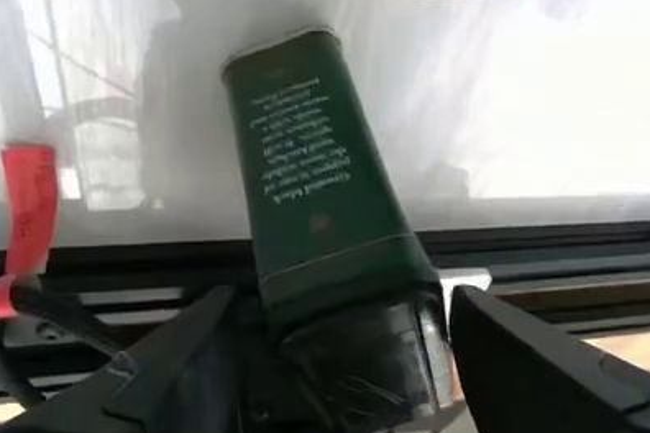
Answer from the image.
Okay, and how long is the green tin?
Looks like 92 millimeters.
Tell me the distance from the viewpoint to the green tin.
The camera is 102 millimeters from the green tin.
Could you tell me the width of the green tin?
I'd put it at 28 millimeters.
